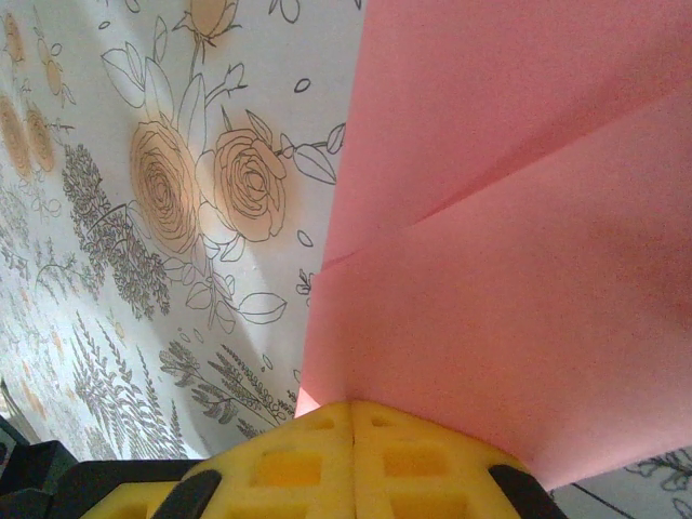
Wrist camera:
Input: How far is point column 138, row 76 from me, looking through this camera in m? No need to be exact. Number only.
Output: 0.11
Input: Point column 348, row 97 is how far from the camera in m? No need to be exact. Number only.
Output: 0.07
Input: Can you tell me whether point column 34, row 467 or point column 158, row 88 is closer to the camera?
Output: point column 158, row 88
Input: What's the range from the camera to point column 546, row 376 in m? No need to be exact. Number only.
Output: 0.06
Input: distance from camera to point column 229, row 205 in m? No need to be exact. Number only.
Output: 0.10
